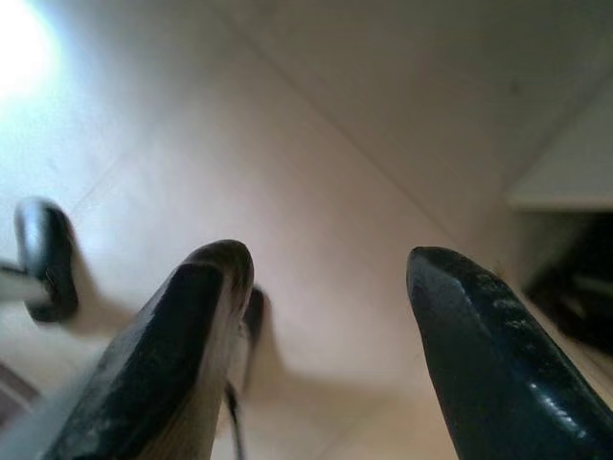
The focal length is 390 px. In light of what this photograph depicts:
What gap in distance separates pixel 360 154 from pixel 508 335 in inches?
22.41

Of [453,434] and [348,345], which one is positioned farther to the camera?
[348,345]

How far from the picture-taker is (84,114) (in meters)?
0.587

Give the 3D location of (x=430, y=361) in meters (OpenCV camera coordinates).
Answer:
(0.028, 0.031, 0.088)

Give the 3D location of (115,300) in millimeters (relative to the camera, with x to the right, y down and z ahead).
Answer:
(-303, 120, 612)

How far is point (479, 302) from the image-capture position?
0.217 feet

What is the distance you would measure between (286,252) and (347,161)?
0.567 feet

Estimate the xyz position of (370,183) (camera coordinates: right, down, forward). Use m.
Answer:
(0.101, -0.066, 0.616)

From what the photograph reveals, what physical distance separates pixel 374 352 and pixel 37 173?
0.599m

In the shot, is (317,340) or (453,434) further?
(317,340)

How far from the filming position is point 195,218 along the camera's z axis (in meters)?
0.608

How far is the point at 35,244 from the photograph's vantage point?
1.891 ft

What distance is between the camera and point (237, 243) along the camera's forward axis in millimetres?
92

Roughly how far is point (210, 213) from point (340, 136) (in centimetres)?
23.7

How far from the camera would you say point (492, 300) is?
2.58 inches

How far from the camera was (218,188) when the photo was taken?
1.988ft

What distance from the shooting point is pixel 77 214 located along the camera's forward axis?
60.0 cm

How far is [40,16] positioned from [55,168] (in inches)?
8.69

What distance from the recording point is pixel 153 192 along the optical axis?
60.2 centimetres

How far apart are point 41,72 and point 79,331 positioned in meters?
0.400
